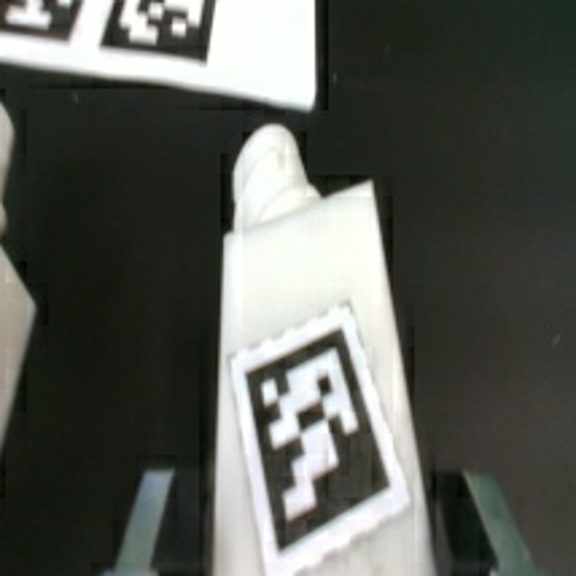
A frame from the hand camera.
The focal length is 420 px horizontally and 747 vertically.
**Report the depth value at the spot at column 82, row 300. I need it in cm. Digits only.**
14.0

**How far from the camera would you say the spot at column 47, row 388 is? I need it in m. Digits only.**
0.128

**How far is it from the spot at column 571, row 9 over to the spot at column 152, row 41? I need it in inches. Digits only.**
9.2

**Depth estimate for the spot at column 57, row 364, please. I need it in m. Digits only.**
0.131

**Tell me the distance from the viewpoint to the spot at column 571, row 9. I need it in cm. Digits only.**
24.4

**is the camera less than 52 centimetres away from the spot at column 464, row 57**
yes

